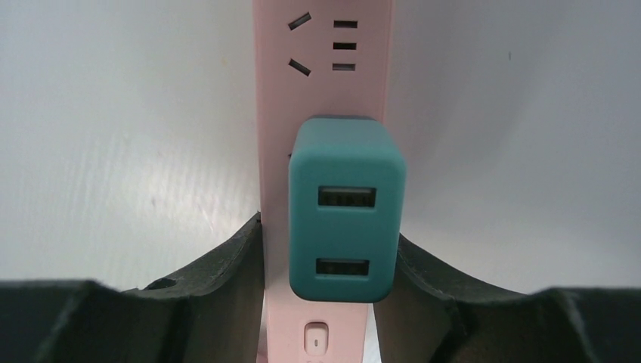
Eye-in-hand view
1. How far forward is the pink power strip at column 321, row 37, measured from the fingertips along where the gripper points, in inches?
Looks like 0.6 in.
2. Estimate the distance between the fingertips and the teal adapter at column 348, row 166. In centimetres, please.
approx 7.5 cm
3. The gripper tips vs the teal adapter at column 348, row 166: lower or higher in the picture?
The gripper tips are lower in the picture.
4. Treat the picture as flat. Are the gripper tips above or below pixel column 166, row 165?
The gripper tips appear below pixel column 166, row 165 in the picture.
